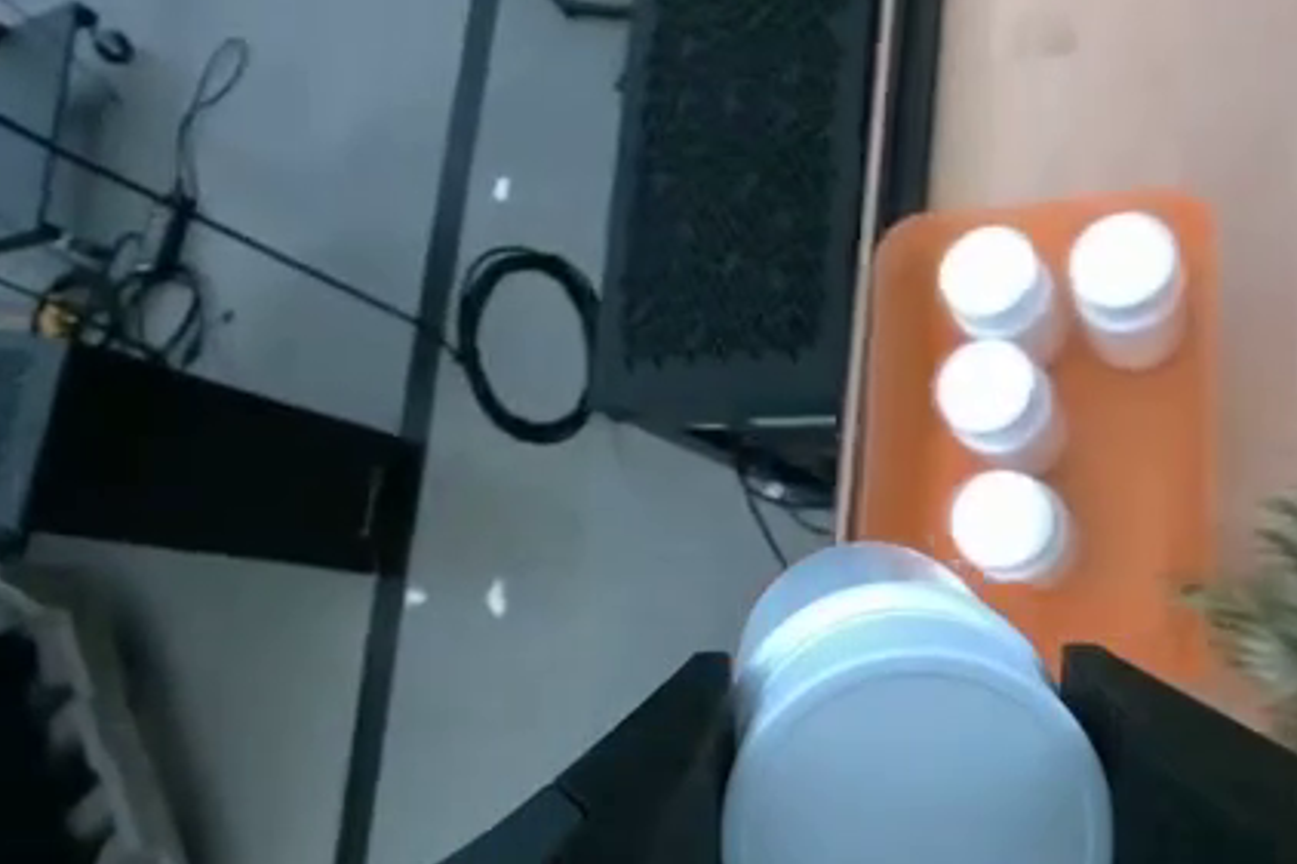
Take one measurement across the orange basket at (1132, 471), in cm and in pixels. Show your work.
True size: about 14.1 cm
Opposite edges: (862, 438), (1212, 438)
Size in the image = 1212 - 862 = 350 px
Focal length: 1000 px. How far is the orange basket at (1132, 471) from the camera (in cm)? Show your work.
Depth = focal length * true size / size in the image = 1000 * 14.1 / 350 = 40.3 cm
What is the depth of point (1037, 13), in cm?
46.2
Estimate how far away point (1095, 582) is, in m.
0.407
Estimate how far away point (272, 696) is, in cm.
170.2
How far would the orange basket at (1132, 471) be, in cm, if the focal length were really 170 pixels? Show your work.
Depth = focal length * true size / size in the image = 170 * 14.1 / 350 = 6.8 cm
